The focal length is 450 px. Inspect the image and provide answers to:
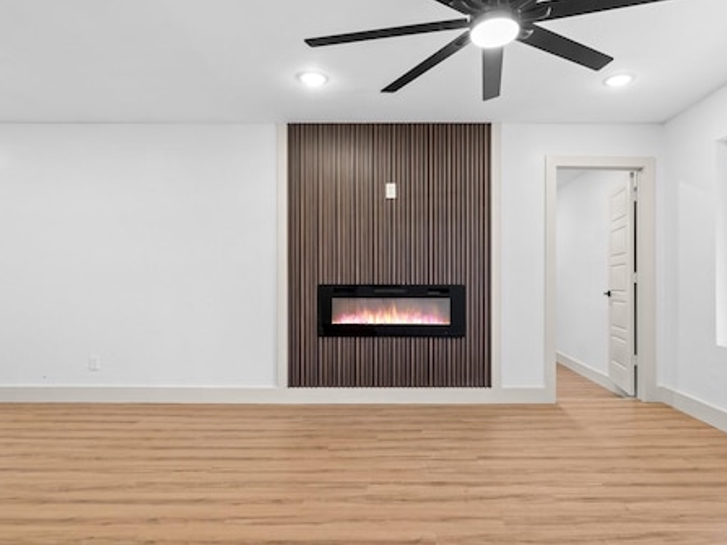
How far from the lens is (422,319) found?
394 centimetres

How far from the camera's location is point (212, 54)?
290cm

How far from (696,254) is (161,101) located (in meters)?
4.32

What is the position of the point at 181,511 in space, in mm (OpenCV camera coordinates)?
(-816, 1090, 2140)

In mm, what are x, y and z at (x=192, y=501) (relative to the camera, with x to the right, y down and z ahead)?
(-799, 1093, 2233)

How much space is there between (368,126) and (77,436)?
3178 mm

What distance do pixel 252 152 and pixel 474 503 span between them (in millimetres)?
3300

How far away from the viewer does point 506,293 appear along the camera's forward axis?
3.84 m

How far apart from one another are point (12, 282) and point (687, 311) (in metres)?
5.72

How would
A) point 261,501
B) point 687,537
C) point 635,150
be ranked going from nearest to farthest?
point 687,537 → point 261,501 → point 635,150

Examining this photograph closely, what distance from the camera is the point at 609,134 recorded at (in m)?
3.83

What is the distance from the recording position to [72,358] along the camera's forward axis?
4.22 m

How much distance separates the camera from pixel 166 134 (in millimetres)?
4192

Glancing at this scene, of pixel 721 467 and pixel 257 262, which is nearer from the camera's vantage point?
pixel 721 467

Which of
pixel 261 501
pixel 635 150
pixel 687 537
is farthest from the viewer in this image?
pixel 635 150

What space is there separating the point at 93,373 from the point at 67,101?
223cm

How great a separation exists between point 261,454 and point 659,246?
360 cm

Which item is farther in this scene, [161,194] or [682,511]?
[161,194]

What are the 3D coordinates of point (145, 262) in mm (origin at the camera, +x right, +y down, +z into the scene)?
(-1878, -81, 4188)

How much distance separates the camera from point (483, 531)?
1.84 m

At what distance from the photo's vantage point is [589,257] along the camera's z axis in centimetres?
499

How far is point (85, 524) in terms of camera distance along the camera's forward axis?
2.06 meters

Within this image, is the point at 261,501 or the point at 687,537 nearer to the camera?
the point at 687,537
